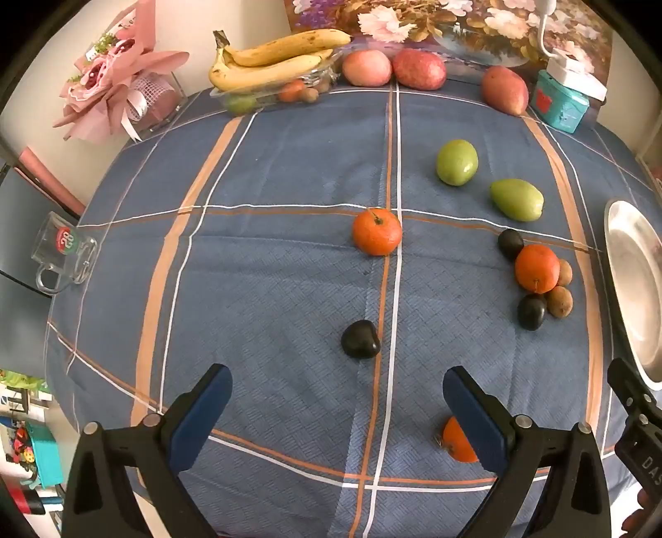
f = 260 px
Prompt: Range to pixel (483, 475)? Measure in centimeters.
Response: Approx. 12.7 cm

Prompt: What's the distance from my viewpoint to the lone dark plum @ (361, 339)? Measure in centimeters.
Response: Approx. 16.6 cm

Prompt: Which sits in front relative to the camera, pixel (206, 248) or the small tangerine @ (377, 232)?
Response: The small tangerine @ (377, 232)

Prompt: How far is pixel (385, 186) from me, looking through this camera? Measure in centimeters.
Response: Approx. 21.9 cm

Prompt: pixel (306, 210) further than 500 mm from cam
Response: No

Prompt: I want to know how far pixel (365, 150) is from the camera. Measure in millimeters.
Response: Approx. 239 mm

